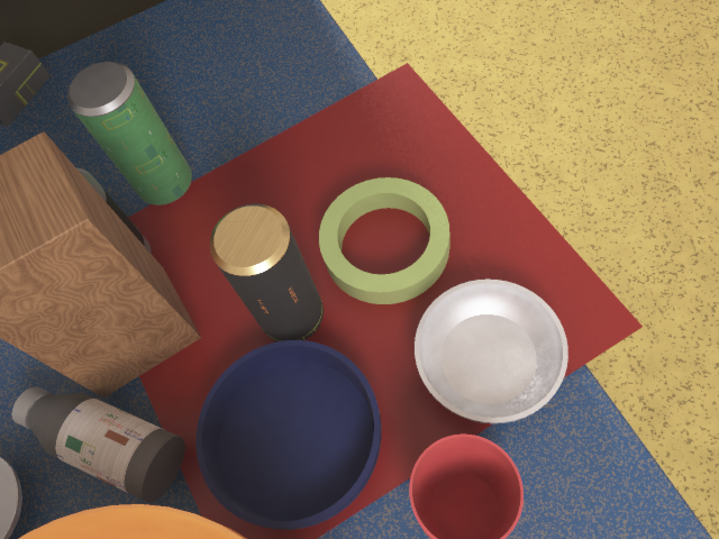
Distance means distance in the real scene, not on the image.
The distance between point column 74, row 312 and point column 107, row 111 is 15.8 centimetres.
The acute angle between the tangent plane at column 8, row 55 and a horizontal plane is 0°.
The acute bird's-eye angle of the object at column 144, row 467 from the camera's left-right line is 23°.
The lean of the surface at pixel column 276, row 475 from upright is 90°.
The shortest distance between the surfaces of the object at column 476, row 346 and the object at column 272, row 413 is 3.6 centimetres.
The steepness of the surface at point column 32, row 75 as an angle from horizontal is 90°.
